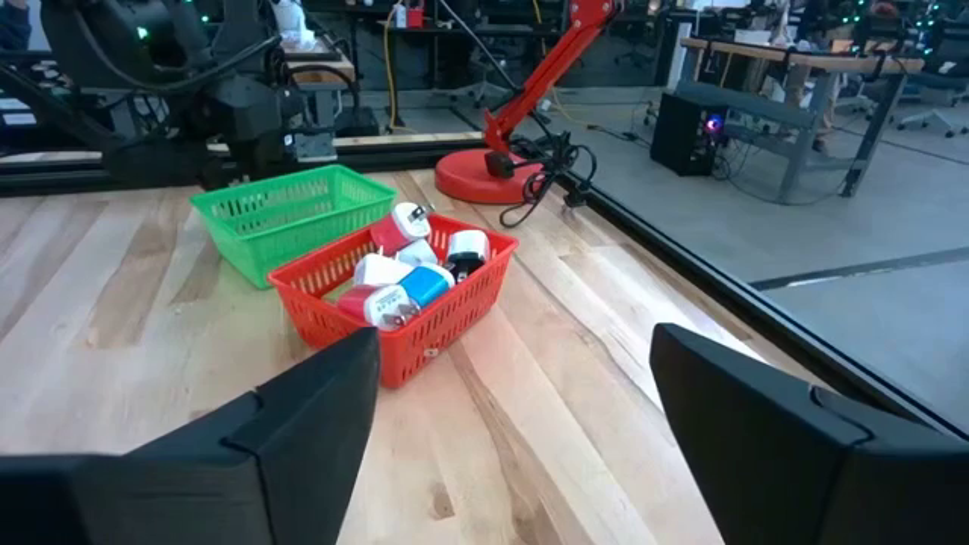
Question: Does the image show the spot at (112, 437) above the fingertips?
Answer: No.

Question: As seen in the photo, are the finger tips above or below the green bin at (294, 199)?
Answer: Below.

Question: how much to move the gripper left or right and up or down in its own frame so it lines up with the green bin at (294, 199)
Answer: 203 mm to the left, 51 mm down.

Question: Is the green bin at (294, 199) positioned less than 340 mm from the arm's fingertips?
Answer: No.

